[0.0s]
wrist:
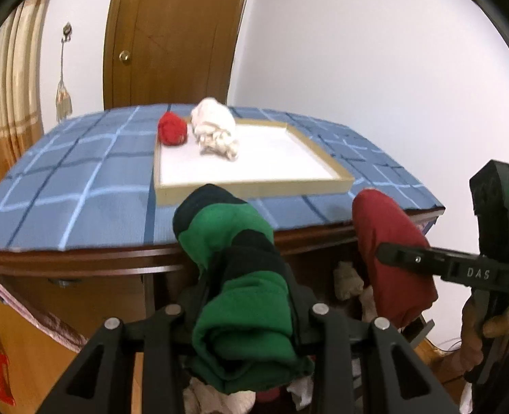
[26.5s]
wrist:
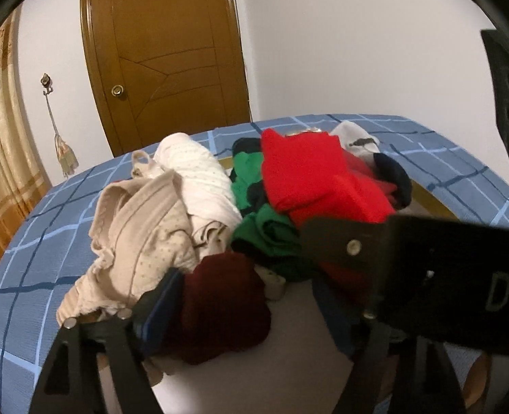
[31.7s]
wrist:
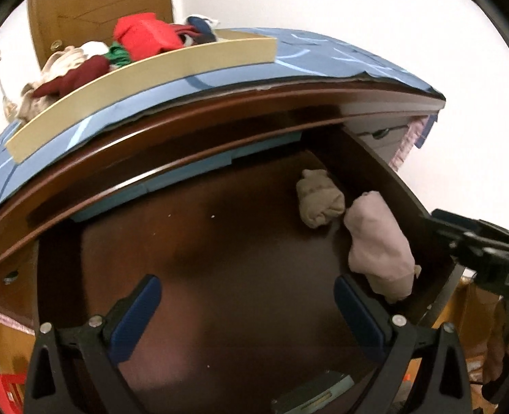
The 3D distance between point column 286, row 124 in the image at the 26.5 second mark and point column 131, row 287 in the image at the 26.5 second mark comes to 0.440 metres.
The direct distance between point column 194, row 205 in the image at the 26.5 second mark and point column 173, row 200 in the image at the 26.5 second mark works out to 0.020 metres.
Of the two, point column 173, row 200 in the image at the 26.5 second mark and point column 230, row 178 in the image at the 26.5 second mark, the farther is point column 230, row 178 in the image at the 26.5 second mark.
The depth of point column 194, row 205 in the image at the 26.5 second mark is 0.148 metres.
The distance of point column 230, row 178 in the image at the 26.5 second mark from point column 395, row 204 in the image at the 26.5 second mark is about 0.147 metres.
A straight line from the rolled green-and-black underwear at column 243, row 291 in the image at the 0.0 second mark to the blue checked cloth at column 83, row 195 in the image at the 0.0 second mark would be 0.269 metres long.
